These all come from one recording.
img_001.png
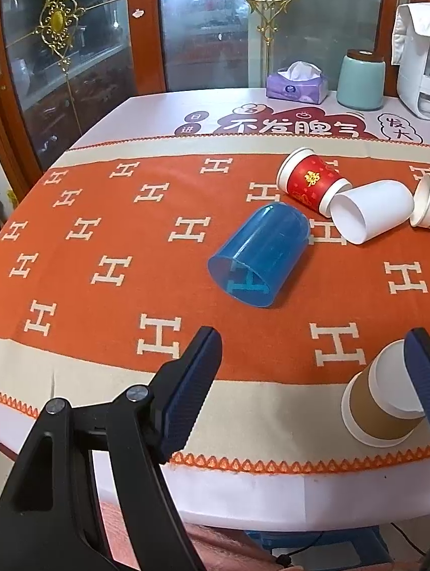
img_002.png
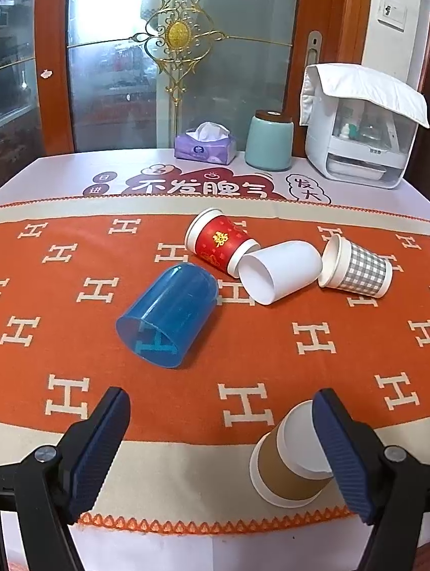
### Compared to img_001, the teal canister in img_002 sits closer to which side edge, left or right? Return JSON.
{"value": "left"}

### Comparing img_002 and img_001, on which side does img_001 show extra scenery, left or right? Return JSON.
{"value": "left"}

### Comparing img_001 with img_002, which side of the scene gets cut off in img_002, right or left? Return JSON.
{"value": "left"}

